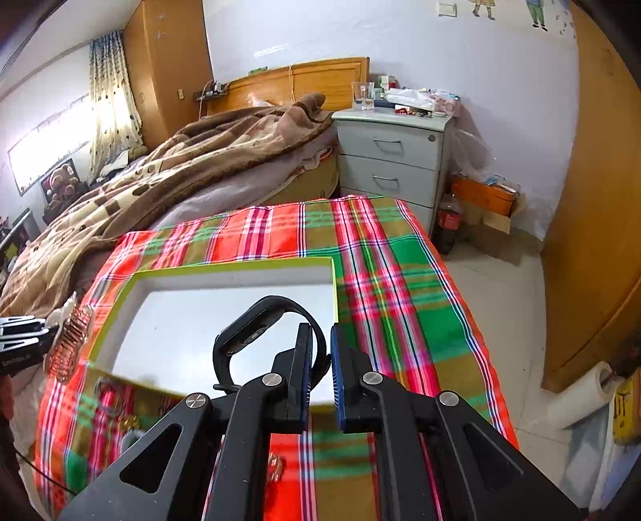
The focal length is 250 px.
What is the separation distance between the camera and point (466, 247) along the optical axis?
100.9 centimetres

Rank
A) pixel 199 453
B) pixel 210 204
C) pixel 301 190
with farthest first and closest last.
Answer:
pixel 301 190, pixel 210 204, pixel 199 453

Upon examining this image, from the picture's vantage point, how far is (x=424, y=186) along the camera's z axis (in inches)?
29.93

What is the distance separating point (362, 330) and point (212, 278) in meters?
0.183

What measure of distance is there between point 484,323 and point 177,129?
231.1 cm

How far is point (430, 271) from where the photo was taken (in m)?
0.268

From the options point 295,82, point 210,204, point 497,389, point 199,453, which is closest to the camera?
point 199,453

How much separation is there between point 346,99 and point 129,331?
1.274 metres

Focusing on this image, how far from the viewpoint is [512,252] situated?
0.960 metres

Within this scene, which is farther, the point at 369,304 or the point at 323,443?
the point at 369,304

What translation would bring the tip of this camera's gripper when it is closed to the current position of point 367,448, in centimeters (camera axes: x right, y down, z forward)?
(3.6, 9.8, 1.8)

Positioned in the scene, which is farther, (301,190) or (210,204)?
(301,190)

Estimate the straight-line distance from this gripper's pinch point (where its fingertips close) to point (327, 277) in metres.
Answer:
0.142

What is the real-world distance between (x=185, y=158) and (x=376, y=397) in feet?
3.843

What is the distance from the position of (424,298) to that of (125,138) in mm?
2813

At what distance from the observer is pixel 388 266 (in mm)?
278

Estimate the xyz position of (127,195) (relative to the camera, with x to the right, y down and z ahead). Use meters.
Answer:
(-0.728, -0.279, 0.698)

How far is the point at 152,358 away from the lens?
21.1 centimetres

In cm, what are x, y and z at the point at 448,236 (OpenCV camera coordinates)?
(55.0, -14.0, 93.8)

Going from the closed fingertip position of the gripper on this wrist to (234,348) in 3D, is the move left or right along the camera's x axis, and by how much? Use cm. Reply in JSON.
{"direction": "left", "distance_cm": 4.7}

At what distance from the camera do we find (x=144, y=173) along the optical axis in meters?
0.884

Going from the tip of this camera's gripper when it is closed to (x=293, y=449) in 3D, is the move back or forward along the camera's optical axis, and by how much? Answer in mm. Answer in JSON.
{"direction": "forward", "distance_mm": 22}

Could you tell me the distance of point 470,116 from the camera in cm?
81.5

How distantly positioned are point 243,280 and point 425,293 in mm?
204

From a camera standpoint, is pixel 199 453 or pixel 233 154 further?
pixel 233 154

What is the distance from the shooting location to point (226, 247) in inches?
13.07

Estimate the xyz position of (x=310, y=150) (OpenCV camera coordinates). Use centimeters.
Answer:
(-3.0, -42.6, 81.4)
